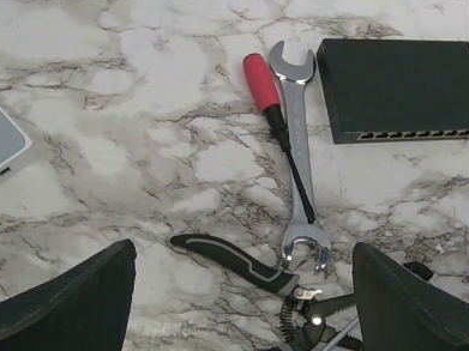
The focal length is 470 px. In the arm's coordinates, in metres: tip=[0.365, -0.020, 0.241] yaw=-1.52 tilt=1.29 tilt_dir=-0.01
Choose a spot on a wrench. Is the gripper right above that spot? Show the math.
Wrench: at (293, 77)
Spot straight below the gripper: (197, 337)
Offset right in the image ~ 0.076 m
Offset up in the image ~ 0.235 m
Image right, in the arm's axes = (cos(yaw), sin(yaw)) = (cos(-1.52), sin(-1.52)) = (0.051, -0.999)
Image up, in the arm's axes = (-sin(yaw), cos(yaw)) = (0.999, 0.051)
Move = offset right * image right + offset up * image up = 0.076 * (0.051, -0.999) + 0.235 * (0.999, 0.051) = (0.239, -0.064) m
Goal = tip + move = (0.365, -0.020) + (0.239, -0.064) = (0.604, -0.084) m
Distance to move = sqrt(0.239**2 + (-0.064)**2) = 0.247 m
Lined up (within 0.02 m)? 0.247 >= 0.02, so no
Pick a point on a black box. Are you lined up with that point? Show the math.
Black box: at (389, 89)
Spot straight below the gripper: (197, 337)
Offset right in the image ~ 0.163 m
Offset up in the image ~ 0.222 m
Image right, in the arm's axes = (cos(yaw), sin(yaw)) = (cos(-1.52), sin(-1.52)) = (0.051, -0.999)
Image up, in the arm's axes = (-sin(yaw), cos(yaw)) = (0.999, 0.051)
Move = offset right * image right + offset up * image up = 0.163 * (0.051, -0.999) + 0.222 * (0.999, 0.051) = (0.230, -0.152) m
Goal = tip + move = (0.365, -0.020) + (0.230, -0.152) = (0.595, -0.172) m
Distance to move = sqrt(0.230**2 + (-0.152)**2) = 0.276 m
Lined up (within 0.02 m)? 0.276 >= 0.02, so no
